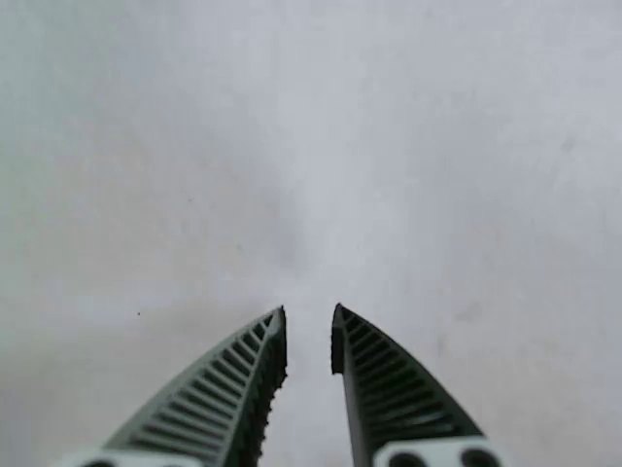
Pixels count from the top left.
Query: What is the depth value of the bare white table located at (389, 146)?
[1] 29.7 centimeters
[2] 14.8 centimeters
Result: [2]
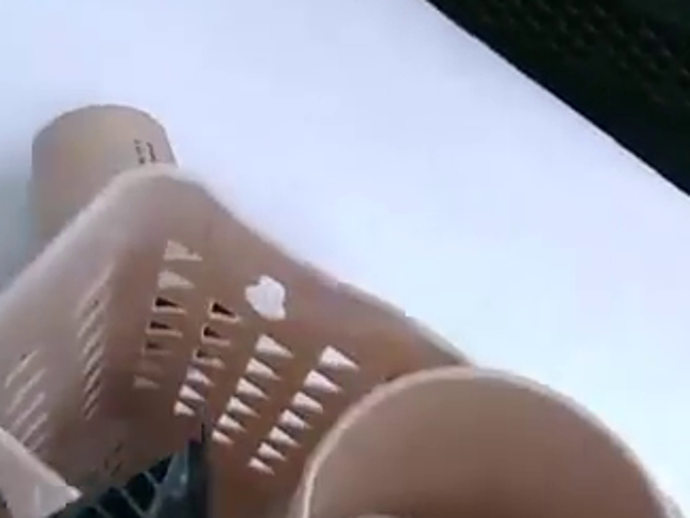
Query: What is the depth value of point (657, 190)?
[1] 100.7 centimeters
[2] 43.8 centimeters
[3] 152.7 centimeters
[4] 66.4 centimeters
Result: [2]
